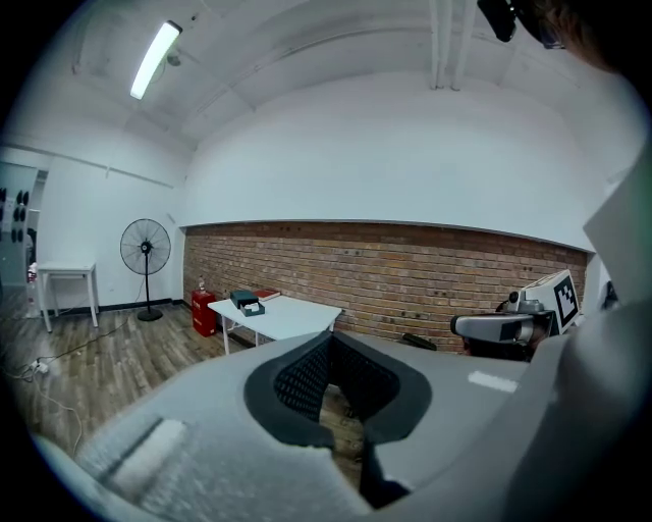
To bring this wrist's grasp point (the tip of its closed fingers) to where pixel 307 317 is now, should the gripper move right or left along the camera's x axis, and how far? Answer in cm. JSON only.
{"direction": "left", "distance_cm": 14.5}

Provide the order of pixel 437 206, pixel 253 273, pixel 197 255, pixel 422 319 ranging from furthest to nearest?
pixel 197 255 → pixel 253 273 → pixel 422 319 → pixel 437 206

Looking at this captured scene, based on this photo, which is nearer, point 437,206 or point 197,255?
point 437,206

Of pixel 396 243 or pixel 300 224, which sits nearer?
pixel 396 243

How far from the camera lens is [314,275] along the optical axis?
1287 mm

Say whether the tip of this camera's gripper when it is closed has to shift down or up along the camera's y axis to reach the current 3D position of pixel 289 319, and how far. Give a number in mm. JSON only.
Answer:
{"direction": "down", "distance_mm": 325}

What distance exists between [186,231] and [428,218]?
3.525m

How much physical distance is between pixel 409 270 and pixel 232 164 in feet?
7.364

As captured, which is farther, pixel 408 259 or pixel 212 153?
pixel 212 153

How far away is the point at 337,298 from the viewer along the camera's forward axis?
1209 mm

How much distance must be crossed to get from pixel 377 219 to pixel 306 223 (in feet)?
2.055

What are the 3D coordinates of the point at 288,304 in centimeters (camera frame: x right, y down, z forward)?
(-31.4, 36.8, 117.7)

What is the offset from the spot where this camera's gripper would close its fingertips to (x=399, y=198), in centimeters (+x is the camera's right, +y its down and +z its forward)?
(47.3, -45.7, 83.4)

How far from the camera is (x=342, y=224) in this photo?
1.215 m

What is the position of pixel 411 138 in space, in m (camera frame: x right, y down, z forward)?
(0.620, -0.901, 0.898)

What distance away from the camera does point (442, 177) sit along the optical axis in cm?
83.7

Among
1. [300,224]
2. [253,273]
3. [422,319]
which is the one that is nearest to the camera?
[422,319]

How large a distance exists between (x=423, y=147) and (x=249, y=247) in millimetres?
1840

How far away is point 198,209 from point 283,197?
1.644m

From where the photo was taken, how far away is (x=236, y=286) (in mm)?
1627

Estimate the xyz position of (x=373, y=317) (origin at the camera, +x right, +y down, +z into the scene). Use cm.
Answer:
(34.4, 45.4, 110.6)

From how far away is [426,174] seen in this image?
87.5 cm

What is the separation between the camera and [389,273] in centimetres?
108.1

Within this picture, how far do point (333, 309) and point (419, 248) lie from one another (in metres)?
0.786

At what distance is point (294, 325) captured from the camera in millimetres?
822

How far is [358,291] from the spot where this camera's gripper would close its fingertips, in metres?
1.088

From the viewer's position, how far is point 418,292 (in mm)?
1004
